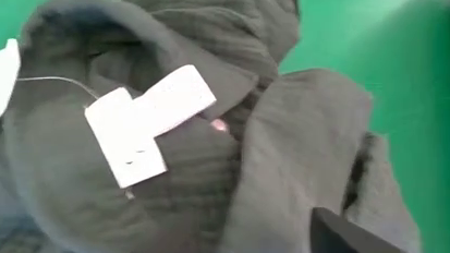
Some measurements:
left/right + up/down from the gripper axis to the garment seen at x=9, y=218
4.4 inches to the left, 1.0 inches down.

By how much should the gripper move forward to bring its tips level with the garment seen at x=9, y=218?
2.0 inches.

